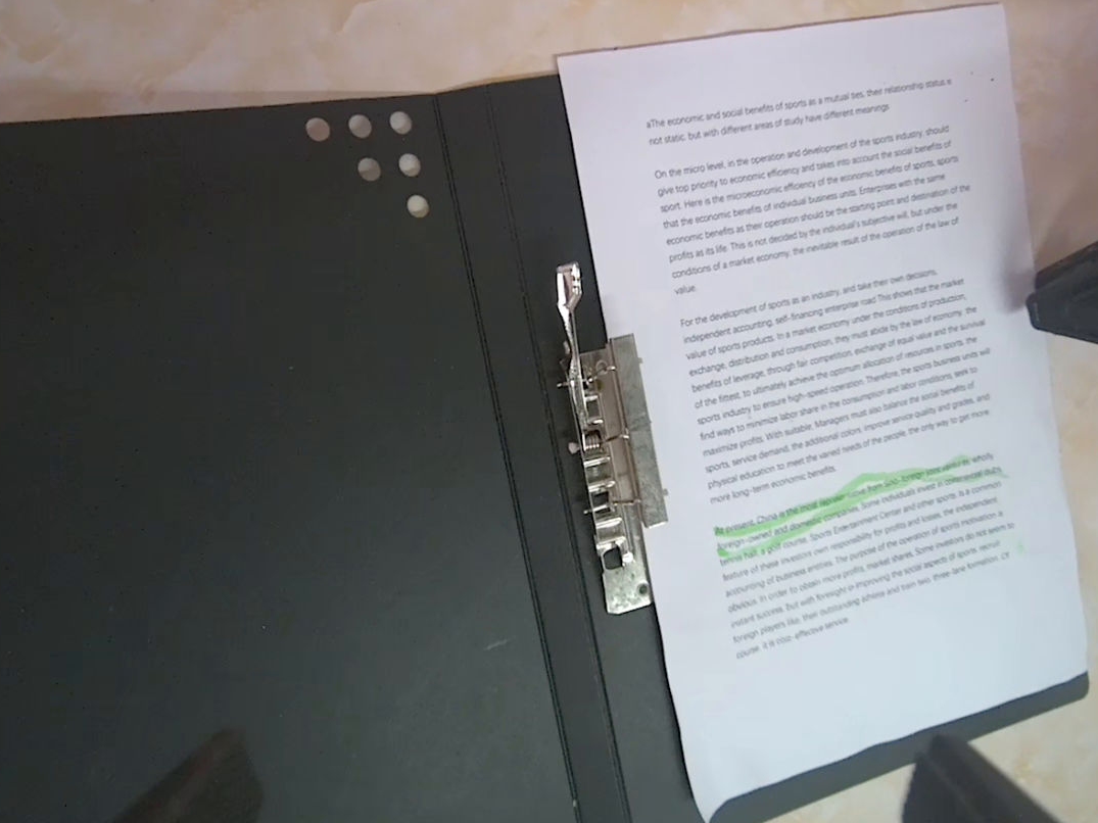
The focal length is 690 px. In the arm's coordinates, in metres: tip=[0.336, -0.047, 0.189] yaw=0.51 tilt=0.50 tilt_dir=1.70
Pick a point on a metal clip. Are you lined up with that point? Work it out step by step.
Metal clip: at (602, 375)
Where the gripper would land: (483, 518)
Offset right in the image ≈ 0.045 m
Offset up in the image ≈ 0.053 m
Image right, in the arm's axes = (cos(yaw), sin(yaw)) = (cos(0.51), sin(0.51)) = (0.873, 0.488)
Image up, in the arm's axes = (-sin(yaw), cos(yaw)) = (-0.488, 0.873)
Move = offset right × image right + offset up × image up = 0.045 × (0.873, 0.488) + 0.053 × (-0.488, 0.873) = (0.013, 0.068) m
Goal = tip + move = (0.336, -0.047) + (0.013, 0.068) = (0.349, 0.021) m
Length of the move = √(0.013² + 0.068²) = 0.069 m
Lined up (within 0.02 m)? 0.069 ≥ 0.02, so no
